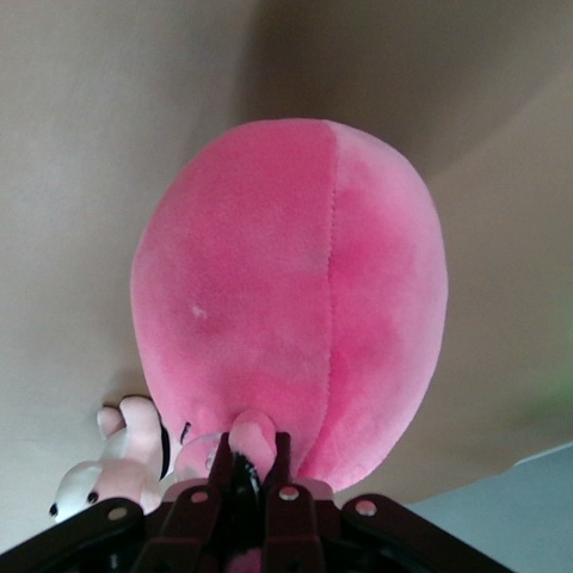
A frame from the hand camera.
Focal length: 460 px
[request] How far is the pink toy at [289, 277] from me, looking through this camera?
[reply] It's about 6.0in away.
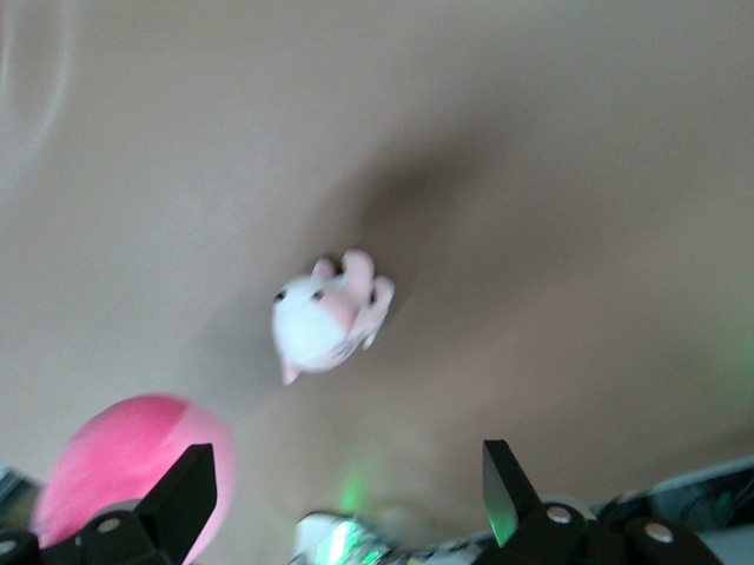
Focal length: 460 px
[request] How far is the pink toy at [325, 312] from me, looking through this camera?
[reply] It's about 20.3in away.
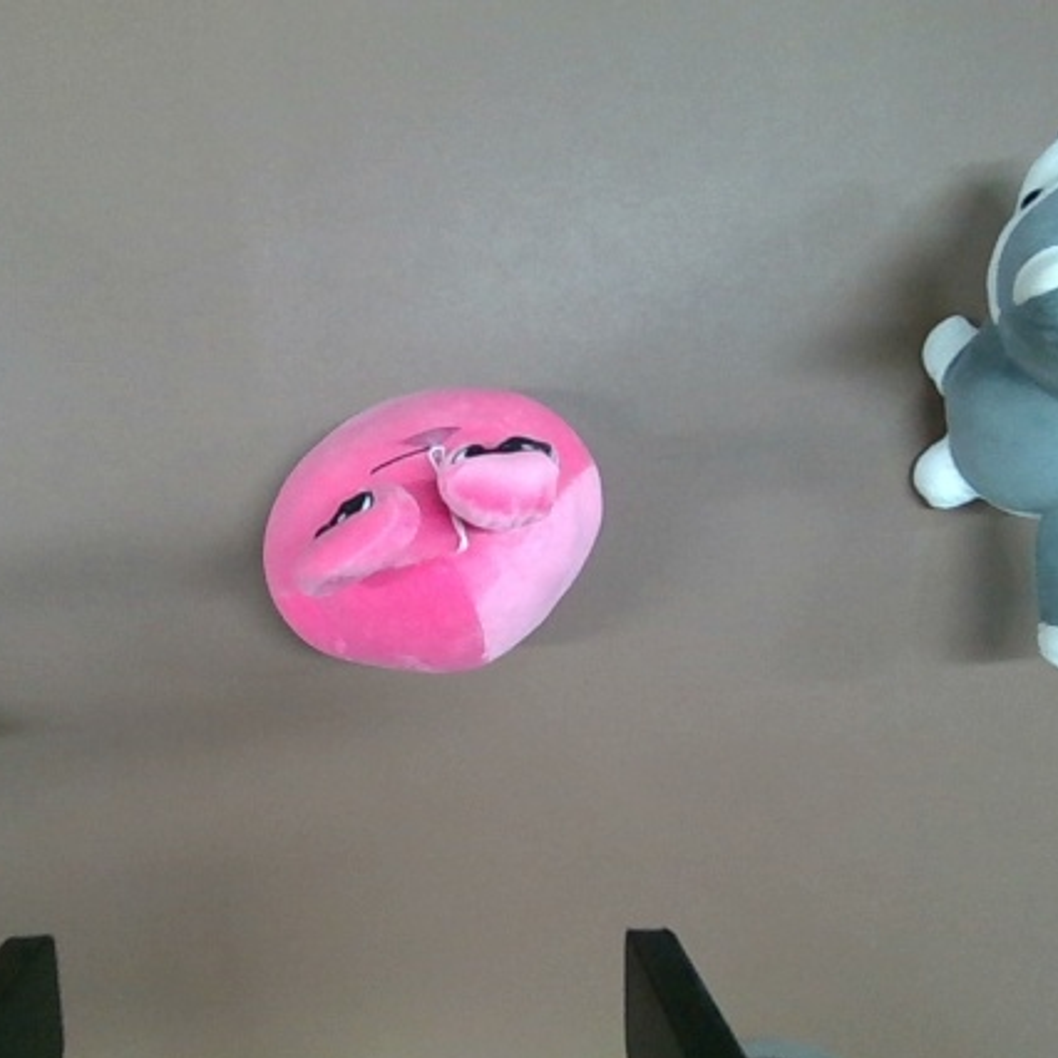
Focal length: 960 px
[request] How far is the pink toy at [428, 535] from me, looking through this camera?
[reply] It's about 17.2in away.
